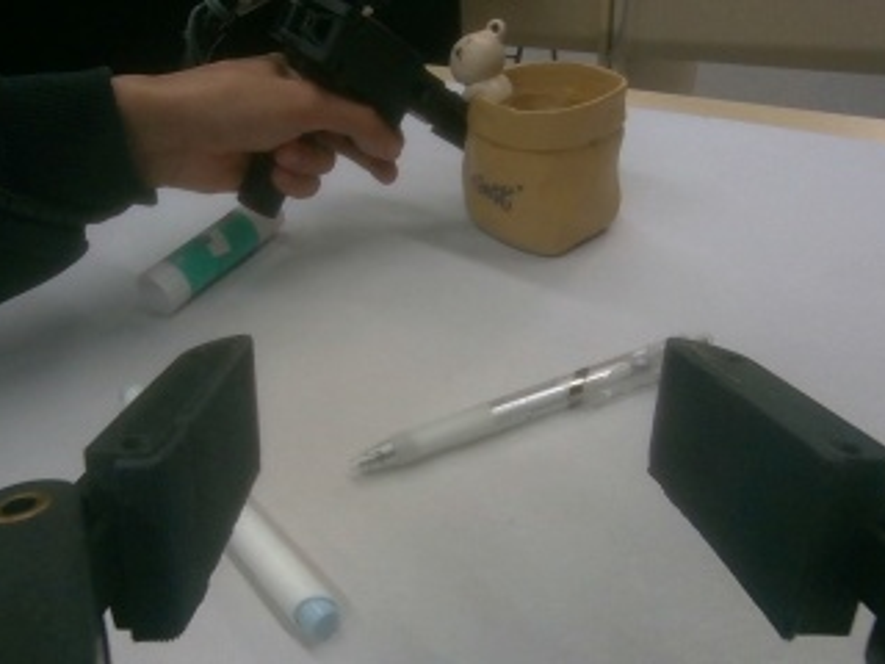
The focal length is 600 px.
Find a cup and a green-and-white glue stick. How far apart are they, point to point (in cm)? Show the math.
Cup: at (546, 167), depth ≈ 28.2 cm
Green-and-white glue stick: at (208, 258), depth ≈ 33.2 cm
Gap across the image ≈ 17.8 cm
Depth gap = 33.2 − 28.2 = 5.0 cm
Distance = √(gap across the image² + depth gap²) = √(17.8² + 5.0²) = 18.5 cm
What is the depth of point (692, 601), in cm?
16.7
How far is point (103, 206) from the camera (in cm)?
28.3
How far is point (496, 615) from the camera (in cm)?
17.2
